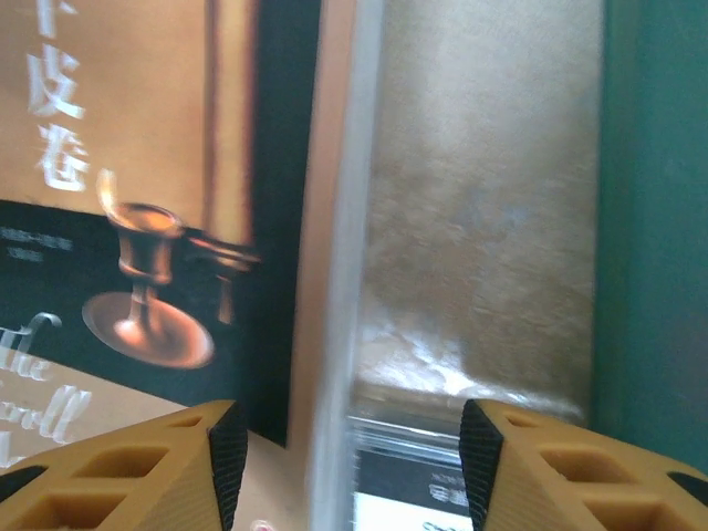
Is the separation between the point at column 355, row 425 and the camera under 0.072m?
Nope
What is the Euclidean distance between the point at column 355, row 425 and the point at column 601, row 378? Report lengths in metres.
Around 0.060m
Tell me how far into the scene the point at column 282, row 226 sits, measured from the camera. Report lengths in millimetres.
Around 97mm
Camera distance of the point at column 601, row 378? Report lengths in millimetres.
Around 96mm
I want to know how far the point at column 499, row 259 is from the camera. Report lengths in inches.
Around 3.8in
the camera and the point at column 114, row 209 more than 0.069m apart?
Yep
